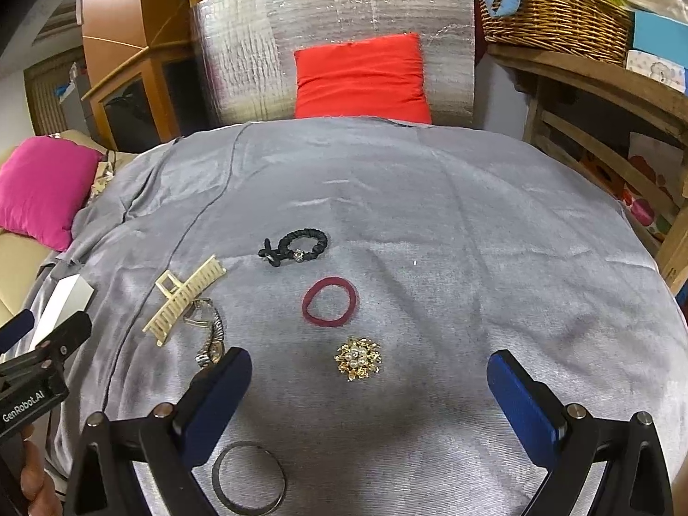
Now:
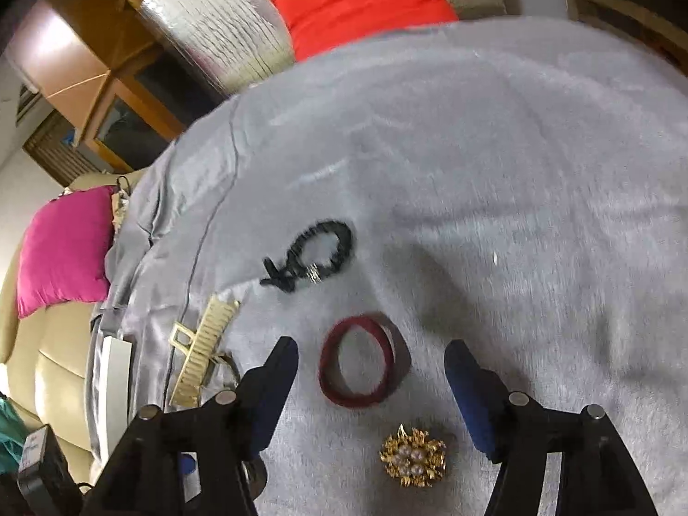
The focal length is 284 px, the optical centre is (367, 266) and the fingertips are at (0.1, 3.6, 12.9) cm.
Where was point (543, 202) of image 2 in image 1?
[449, 242]
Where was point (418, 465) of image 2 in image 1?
[364, 357]
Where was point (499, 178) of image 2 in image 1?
[425, 227]
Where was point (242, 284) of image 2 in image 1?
[232, 257]
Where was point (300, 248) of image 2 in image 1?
[289, 240]
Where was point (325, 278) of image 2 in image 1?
[305, 260]
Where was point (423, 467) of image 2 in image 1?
[367, 359]
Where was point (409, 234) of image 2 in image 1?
[366, 244]
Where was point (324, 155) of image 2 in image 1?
[312, 192]
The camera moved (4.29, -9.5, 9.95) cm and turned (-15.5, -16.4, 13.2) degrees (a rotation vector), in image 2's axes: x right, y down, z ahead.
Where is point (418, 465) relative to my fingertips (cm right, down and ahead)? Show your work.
Match in image 1: (364, 357)
Lens distortion: too large to triangulate
Depth by eye ≈ 11.6 cm
Right of the camera ≈ 2.6 cm
Down from the camera ≈ 10.0 cm
Offset = (right, down, depth) - fingertips = (2.6, 10.0, 11.6) - (0.1, 3.6, 12.9) = (2.5, 6.4, -1.3) cm
Would the fingertips close on that exact spot? no
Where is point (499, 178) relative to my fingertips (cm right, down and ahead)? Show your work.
Match in image 1: (425, 227)
Lens distortion: too large to triangulate
Depth by eye ≈ 18.2 cm
Right of the camera ≈ 9.6 cm
Down from the camera ≈ -6.4 cm
Offset = (right, down, depth) - fingertips = (9.6, -6.4, 18.2) - (0.1, 3.6, 12.9) = (9.5, -10.0, 5.3) cm
Would the fingertips close on that exact spot? no
